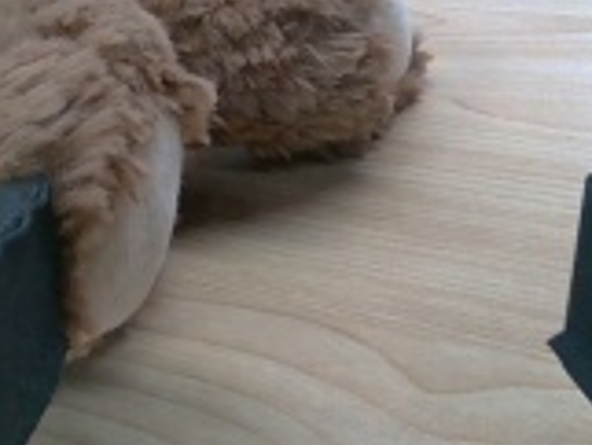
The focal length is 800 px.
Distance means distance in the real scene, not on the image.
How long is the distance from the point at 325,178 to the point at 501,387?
8.9 cm

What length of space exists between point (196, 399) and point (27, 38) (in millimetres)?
100

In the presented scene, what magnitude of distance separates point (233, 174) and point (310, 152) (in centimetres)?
2.6

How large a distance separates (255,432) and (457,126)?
0.119 m

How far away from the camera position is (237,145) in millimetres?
244

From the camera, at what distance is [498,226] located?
221 millimetres

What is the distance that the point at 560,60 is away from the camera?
0.886ft

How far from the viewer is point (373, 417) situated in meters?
0.185

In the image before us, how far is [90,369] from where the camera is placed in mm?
209

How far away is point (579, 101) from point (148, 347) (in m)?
0.151

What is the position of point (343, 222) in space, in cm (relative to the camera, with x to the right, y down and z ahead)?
(1.3, 0.0, 23.2)

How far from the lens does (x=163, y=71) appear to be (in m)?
0.137

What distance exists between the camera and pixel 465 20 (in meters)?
0.299

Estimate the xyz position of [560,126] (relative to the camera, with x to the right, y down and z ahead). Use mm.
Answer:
(79, -29, 245)

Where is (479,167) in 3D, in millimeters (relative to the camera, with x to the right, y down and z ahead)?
(54, -17, 239)

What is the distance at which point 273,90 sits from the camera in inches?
8.71

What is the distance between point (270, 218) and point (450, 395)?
0.079 meters

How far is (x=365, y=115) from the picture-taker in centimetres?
23.6
